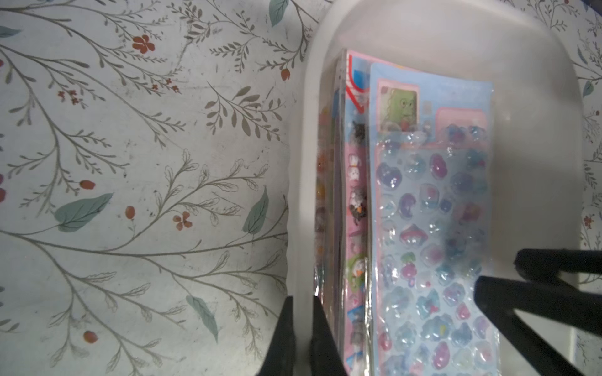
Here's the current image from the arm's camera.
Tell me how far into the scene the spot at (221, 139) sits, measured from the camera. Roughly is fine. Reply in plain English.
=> Along the camera's viewing axis, the spot at (221, 139) is 6 inches out.
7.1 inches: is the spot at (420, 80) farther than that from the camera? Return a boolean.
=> False
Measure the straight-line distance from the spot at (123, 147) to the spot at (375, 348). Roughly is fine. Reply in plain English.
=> Measured point to point, the spot at (123, 147) and the spot at (375, 348) are 8 inches apart.
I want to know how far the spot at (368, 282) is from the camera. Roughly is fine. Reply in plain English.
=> From the lens, the spot at (368, 282) is about 4 inches away.
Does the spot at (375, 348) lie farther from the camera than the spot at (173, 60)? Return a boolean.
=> False
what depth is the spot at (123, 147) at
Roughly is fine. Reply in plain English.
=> The scene depth at the spot at (123, 147) is 6 inches.
